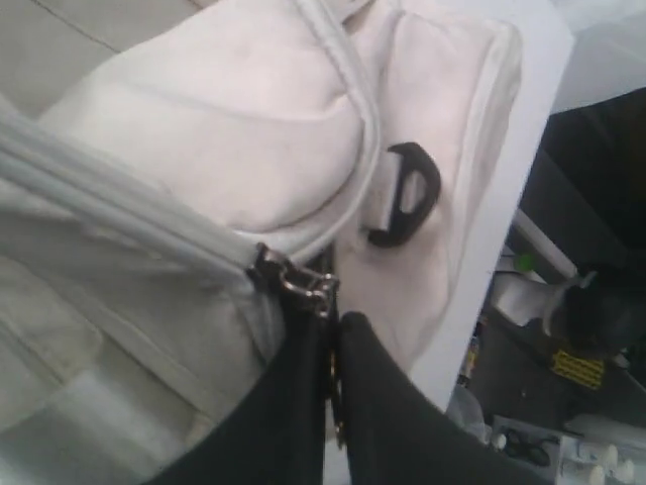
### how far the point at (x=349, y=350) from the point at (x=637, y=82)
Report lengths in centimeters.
75.7

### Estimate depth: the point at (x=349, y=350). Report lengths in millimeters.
99

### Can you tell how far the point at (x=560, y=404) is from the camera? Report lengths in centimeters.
140.6

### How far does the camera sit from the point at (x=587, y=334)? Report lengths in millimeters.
1028

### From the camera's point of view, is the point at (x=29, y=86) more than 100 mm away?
Yes

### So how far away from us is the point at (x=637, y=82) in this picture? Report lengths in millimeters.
687

